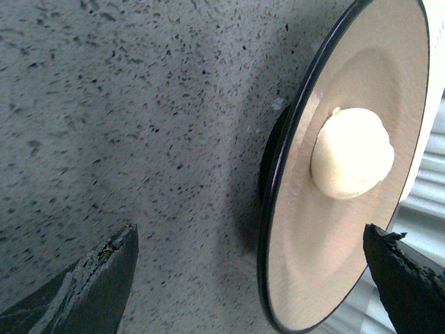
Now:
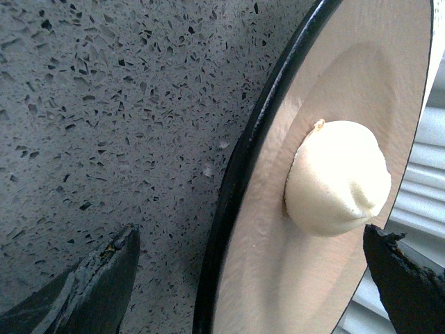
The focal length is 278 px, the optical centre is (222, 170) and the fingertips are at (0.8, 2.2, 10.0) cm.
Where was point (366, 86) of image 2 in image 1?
[374, 80]
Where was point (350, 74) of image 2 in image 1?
[360, 71]
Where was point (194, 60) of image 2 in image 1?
[245, 68]
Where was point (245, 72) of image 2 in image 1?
[279, 74]
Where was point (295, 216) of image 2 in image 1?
[318, 182]
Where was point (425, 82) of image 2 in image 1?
[428, 75]
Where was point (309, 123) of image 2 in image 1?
[328, 110]
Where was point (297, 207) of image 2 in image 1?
[320, 176]
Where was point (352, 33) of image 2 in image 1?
[360, 42]
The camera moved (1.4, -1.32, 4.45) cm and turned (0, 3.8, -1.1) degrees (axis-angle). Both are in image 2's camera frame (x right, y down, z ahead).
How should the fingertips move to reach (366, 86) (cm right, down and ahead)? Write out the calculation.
Match in image 1: (374, 80)
Lens distortion: small, but the shift is too small to rely on once the turn is undone
Depth ≈ 15.8 cm
Right of the camera = (x - centre x) * depth / focal length = (366 - 222) * 15.8 / 278 = 8.2 cm
Down from the camera = (y - centre y) * depth / focal length = (86 - 170) * 15.8 / 278 = -4.8 cm
Offset = (right, down, depth) - fingertips = (8.2, -4.8, 15.8) - (0.8, 2.2, 10.0) = (7.4, -7.0, 5.8) cm
If I closed now, would that point be between the fingertips? no
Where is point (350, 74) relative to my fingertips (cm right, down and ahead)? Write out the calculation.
Match in image 1: (360, 71)
Lens distortion: small, but the shift is too small to rely on once the turn is undone
Depth ≈ 13.9 cm
Right of the camera = (x - centre x) * depth / focal length = (350 - 222) * 13.9 / 278 = 6.4 cm
Down from the camera = (y - centre y) * depth / focal length = (74 - 170) * 13.9 / 278 = -4.8 cm
Offset = (right, down, depth) - fingertips = (6.4, -4.8, 13.9) - (0.8, 2.2, 10.0) = (5.6, -7.0, 3.9) cm
If I closed now, would that point be between the fingertips? no
